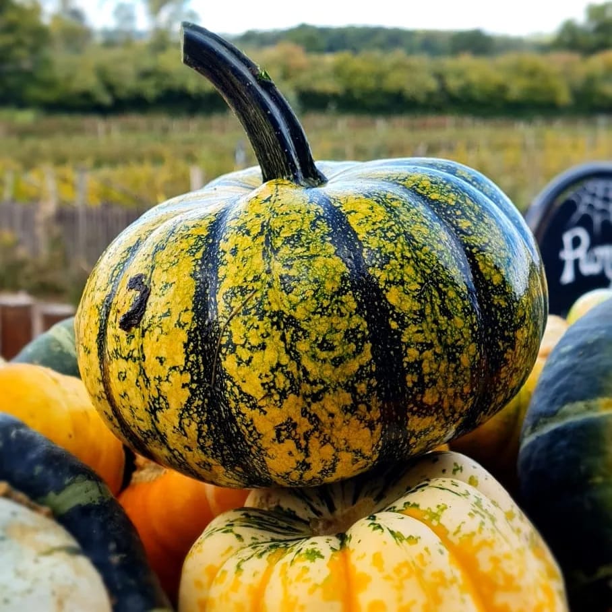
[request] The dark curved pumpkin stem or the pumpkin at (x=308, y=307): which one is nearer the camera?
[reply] pumpkin
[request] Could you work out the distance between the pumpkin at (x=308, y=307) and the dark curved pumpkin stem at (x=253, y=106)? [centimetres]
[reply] 9.2
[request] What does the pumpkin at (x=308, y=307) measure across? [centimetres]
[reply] 15.1
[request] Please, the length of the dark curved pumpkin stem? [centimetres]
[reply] 7.4
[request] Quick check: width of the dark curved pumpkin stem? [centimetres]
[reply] 1.7
